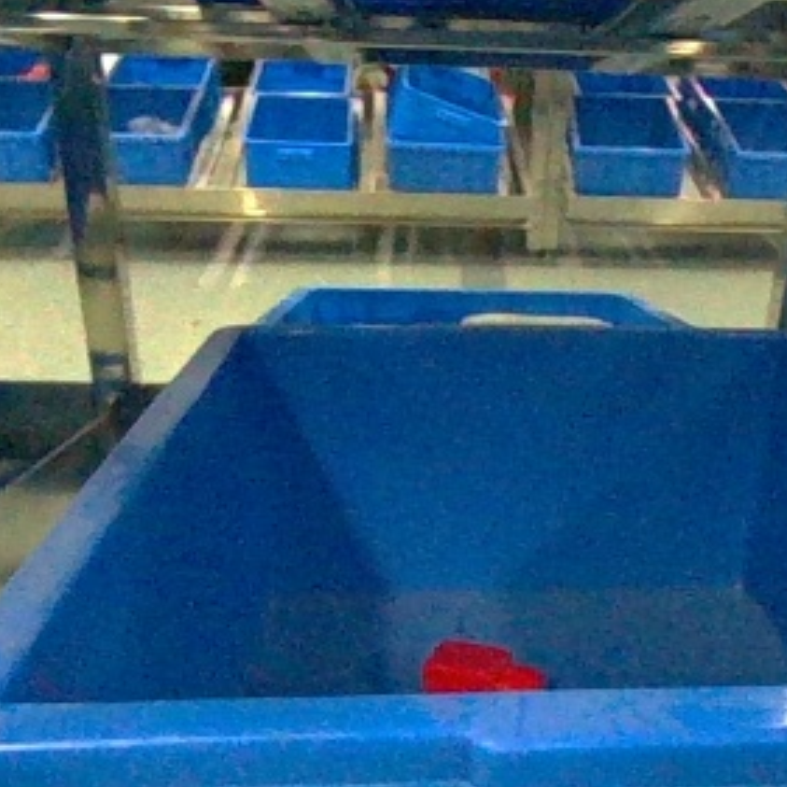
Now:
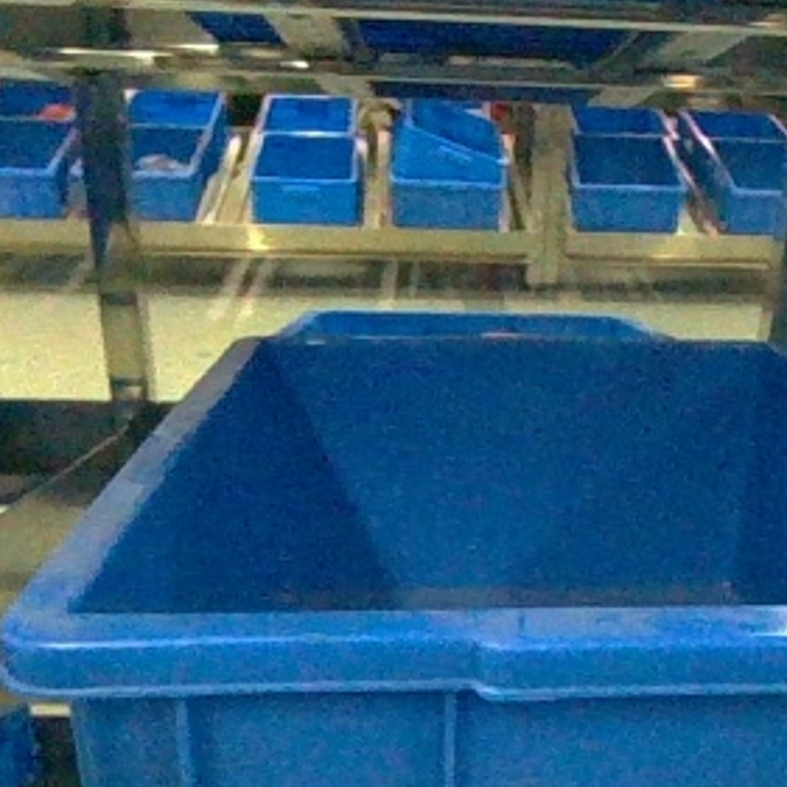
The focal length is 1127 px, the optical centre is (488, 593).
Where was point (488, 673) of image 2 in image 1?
[482, 775]
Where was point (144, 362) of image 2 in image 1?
[126, 340]
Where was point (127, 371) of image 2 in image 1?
[110, 347]
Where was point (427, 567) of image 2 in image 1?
[421, 569]
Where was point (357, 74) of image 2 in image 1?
[345, 40]
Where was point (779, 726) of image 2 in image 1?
out of view
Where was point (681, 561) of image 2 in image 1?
[690, 562]
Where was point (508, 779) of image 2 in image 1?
out of view
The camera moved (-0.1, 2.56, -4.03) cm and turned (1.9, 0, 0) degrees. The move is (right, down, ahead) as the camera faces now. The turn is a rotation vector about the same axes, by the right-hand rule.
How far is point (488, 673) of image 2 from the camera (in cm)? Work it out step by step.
In image 1: (482, 775)
Lens distortion: small
With the camera's turn undone = (482, 775) rotated by (-1.9, 0, 0) degrees = (482, 814)
Shift in y = 814 − 673 = 141 px
Pixels from centre = 814 − 593 = 221 px
Depth = (focal length × move down − pixels from centre × move ahead) ÷ shift = (1127 × 2.56 − 221 × (-4.03)) ÷ 141 = (2885.12 − (-890.63)) ÷ 141 = 3775.75 ÷ 141 = 26.8 cm
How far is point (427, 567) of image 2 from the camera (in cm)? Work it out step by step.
In image 1: (421, 569)
Lens distortion: small
With the camera's turn undone = (421, 569) rotated by (-1.9, 0, 0) degrees = (421, 606)
Shift in y = 606 − 567 = 39 px
Pixels from centre = 606 − 593 = 13 px
Depth = (focal length × move down − pixels from centre × move ahead) ÷ shift = (1127 × 2.56 − 13 × (-4.03)) ÷ 39 = (2885.12 − (-52.39)) ÷ 39 = 2937.51 ÷ 39 = 75.3 cm
